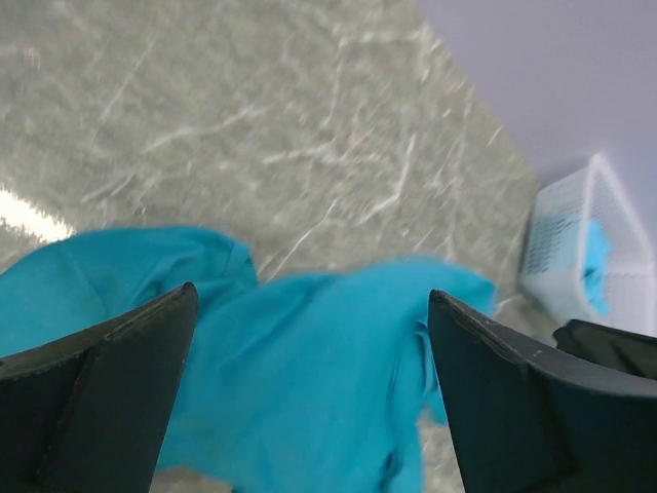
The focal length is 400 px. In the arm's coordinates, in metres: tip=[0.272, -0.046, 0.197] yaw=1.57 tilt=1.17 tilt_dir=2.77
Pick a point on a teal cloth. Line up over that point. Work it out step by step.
Teal cloth: pixel (309, 379)
Spot straight below the gripper: (152, 300)
Gap right in the image ≈ 0.120 m
Gap up in the image ≈ -0.062 m
Image right, in the arm's axes = (cos(yaw), sin(yaw)) = (cos(1.57), sin(1.57)) = (0.001, 1.000)
Image up, in the arm's axes = (-sin(yaw), cos(yaw)) = (-1.000, 0.001)
Move = gap right * image right + gap up * image up = 0.120 * (0.001, 1.000) + (-0.062) * (-1.000, 0.001) = (0.062, 0.120) m
New position = tip + move = (0.272, -0.046) + (0.062, 0.120) = (0.334, 0.074) m
Distance to move = sqrt(0.062^2 + 0.120^2) = 0.135 m
Lined up before the move (within 0.02 m)? 0.135 >= 0.02, so no
